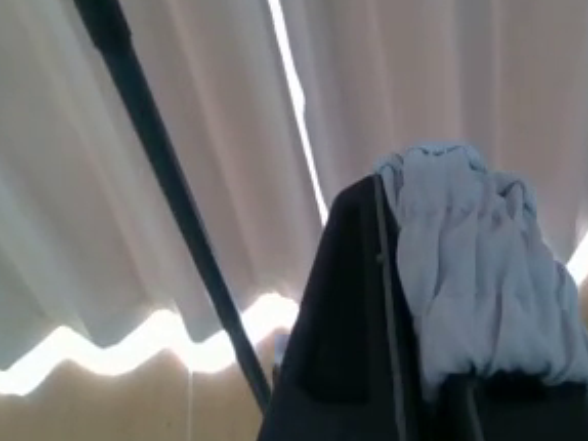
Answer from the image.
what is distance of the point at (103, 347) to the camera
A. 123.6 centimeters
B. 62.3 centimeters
A

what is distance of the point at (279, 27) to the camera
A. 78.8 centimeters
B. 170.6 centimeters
A

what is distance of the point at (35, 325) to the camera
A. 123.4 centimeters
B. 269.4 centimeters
A

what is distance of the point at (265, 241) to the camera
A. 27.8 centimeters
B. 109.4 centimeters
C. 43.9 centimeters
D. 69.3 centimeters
B

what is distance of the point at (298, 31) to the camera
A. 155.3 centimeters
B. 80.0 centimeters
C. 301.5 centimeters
B

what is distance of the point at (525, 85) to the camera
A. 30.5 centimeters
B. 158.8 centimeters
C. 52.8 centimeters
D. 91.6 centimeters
D

